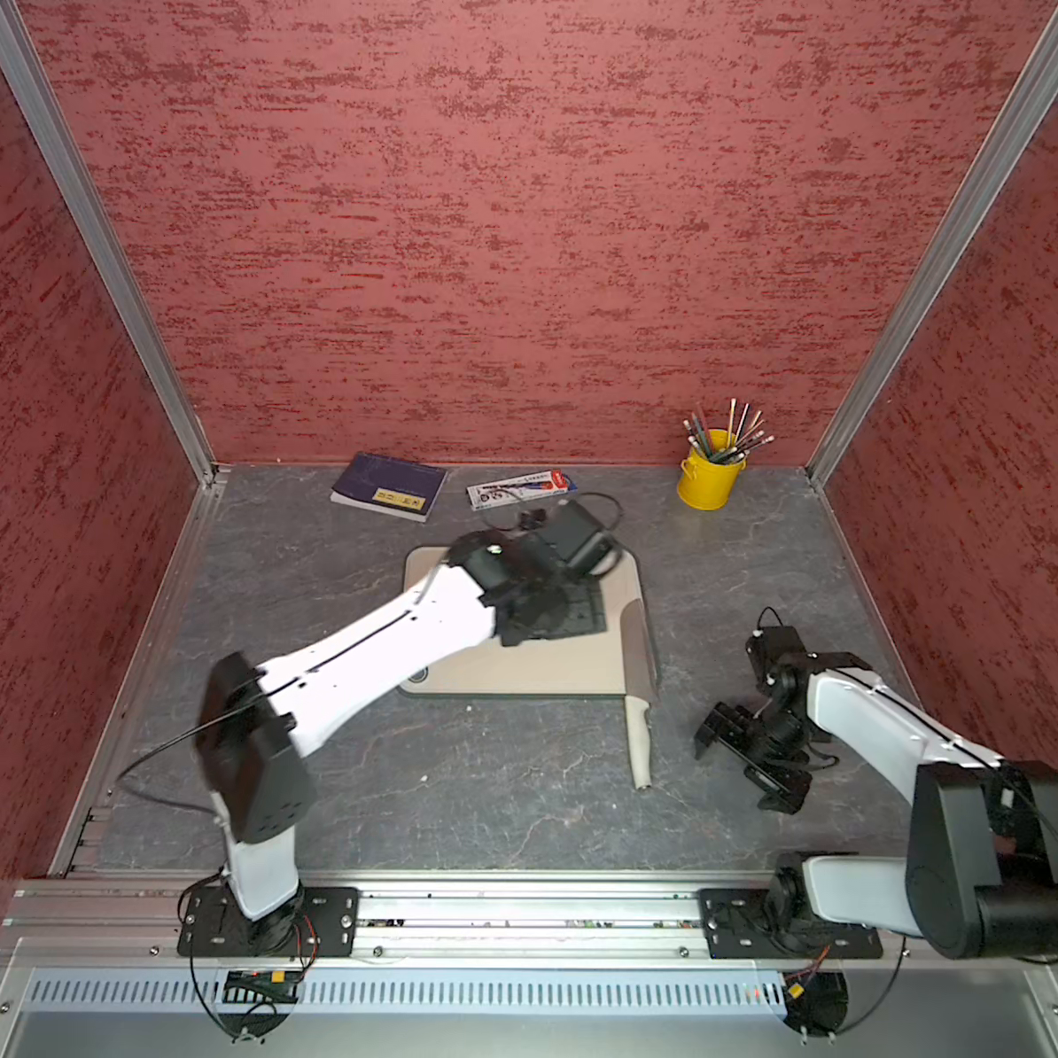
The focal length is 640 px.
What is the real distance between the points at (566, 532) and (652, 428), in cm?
67.7
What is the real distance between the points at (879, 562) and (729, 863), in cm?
59.5
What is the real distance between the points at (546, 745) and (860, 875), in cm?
40.7
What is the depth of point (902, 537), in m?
1.034
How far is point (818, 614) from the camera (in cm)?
104.0
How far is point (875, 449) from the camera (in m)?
1.108
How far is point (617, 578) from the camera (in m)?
1.068
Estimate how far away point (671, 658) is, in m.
0.985
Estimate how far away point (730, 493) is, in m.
1.167
